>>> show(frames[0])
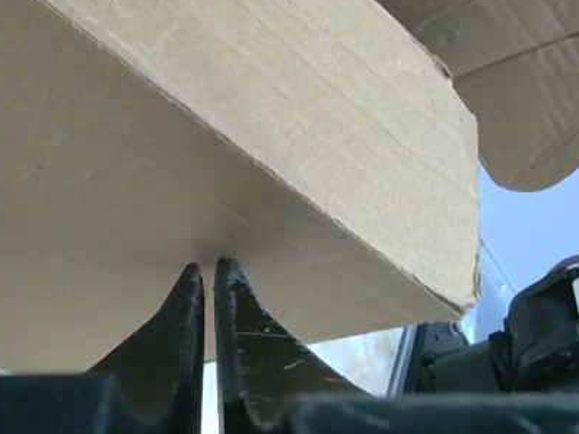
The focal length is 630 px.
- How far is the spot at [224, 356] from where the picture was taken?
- Roughly 0.090 metres.
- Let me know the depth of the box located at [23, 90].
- Roughly 0.101 metres.
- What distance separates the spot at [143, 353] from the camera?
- Roughly 0.090 metres.
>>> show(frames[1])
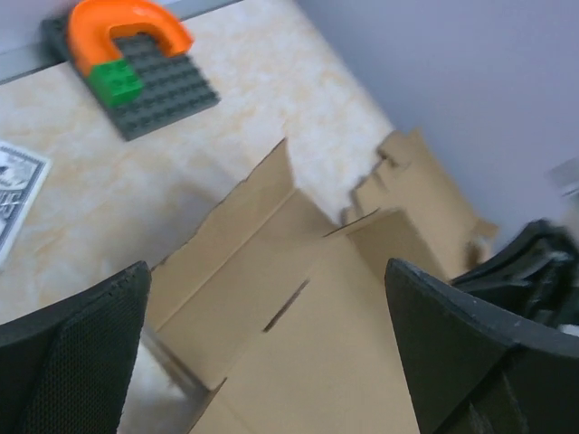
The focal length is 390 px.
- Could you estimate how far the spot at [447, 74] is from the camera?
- Roughly 0.648 metres.
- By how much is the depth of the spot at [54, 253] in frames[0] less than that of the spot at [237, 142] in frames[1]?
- 0.294 metres.
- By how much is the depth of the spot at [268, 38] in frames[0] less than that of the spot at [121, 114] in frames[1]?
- 0.223 metres.
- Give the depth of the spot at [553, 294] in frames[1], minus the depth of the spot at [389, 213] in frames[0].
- 0.190 metres.
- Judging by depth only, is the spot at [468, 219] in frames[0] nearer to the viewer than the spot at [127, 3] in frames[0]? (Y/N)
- N.
